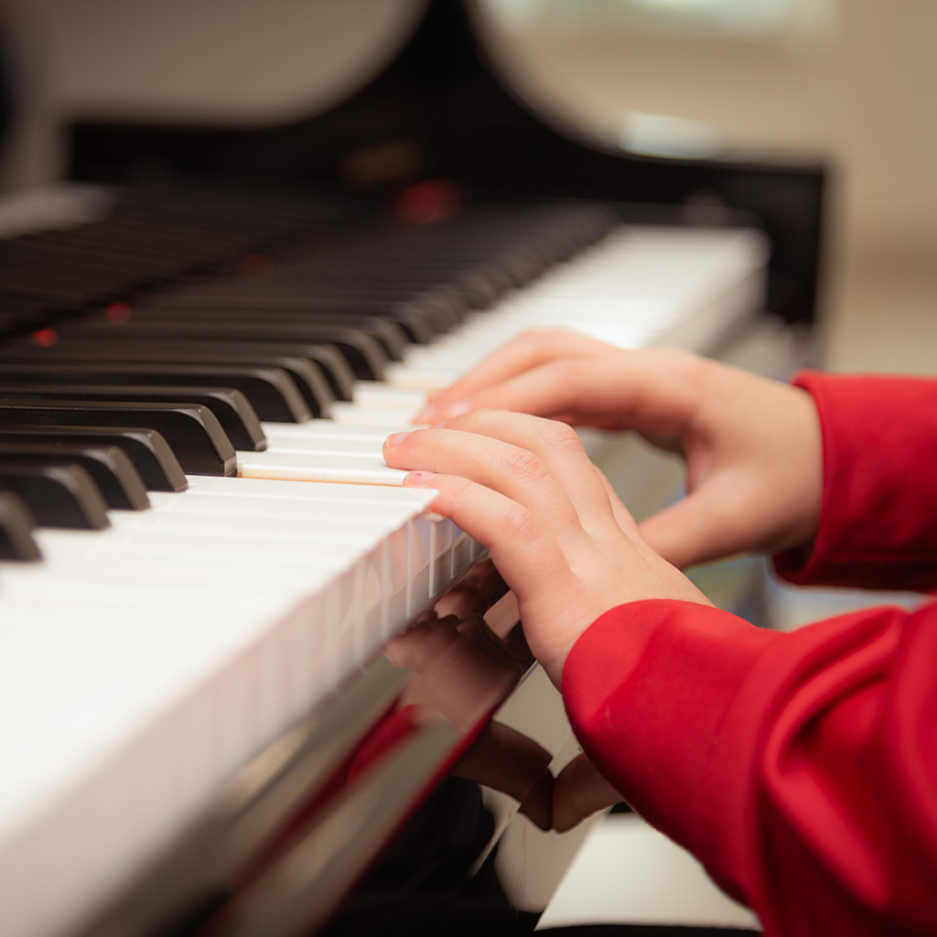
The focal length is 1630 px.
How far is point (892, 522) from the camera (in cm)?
52.4
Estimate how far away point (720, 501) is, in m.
0.503
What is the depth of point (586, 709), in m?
0.386
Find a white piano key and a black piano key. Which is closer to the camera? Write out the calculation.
White piano key: at (318, 468), depth: about 42.0 cm
Black piano key: at (256, 333), depth: about 53.7 cm
Comparison: 42.0 < 53.7
Closer: white piano key
